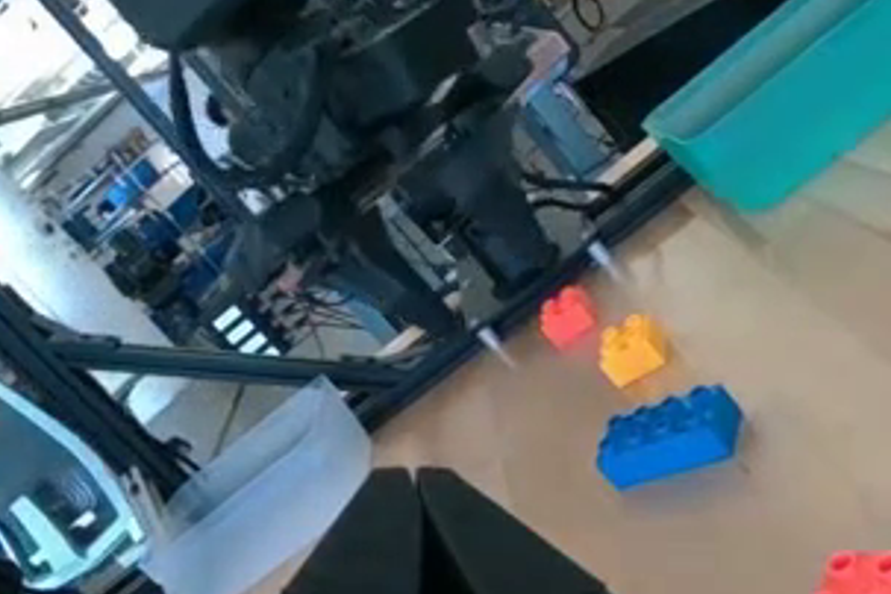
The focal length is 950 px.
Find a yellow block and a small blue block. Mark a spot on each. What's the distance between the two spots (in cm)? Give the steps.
Yellow block: pixel (636, 339), depth ≈ 54.5 cm
Small blue block: pixel (674, 436), depth ≈ 43.7 cm
Offset in the image plane ≈ 4.8 cm
Depth offset = 54.5 - 43.7 = 10.8 cm
Straight-line distance = √(offset in the image plane² + depth offset²) = √(4.8² + 10.8²) = 11.8 cm
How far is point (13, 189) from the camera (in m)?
4.315
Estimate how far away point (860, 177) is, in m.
0.542
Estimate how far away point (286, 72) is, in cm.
44.0
